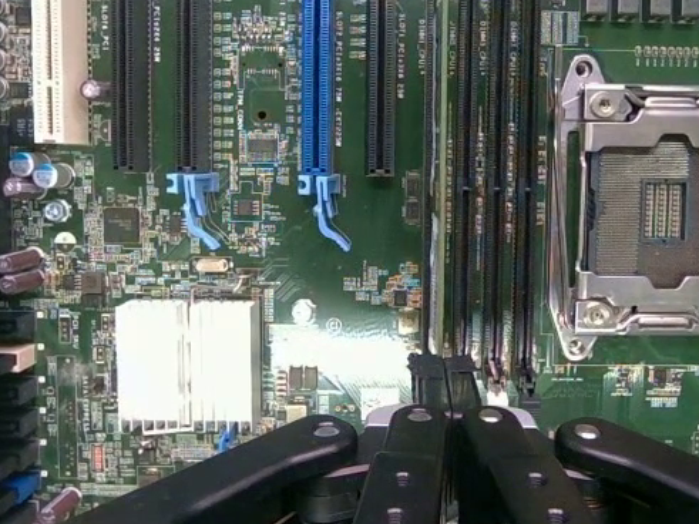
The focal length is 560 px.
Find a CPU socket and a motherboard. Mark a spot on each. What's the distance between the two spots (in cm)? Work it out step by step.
CPU socket: pixel (672, 192), depth ≈ 18.8 cm
Motherboard: pixel (325, 120), depth ≈ 18.3 cm
Difference across the image ≈ 11.8 cm
Depth difference = 18.8 - 18.3 = 0.5 cm
Total distance = √(difference across the image² + depth difference²) = √(11.8² + 0.5²) = 11.8 cm
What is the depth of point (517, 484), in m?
0.083
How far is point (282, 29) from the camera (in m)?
0.186
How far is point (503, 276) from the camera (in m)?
0.190
